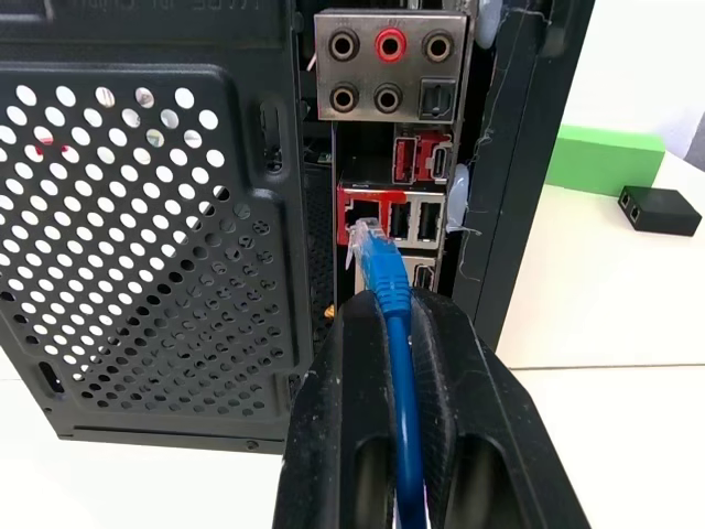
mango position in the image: not in view
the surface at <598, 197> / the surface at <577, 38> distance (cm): 36.8
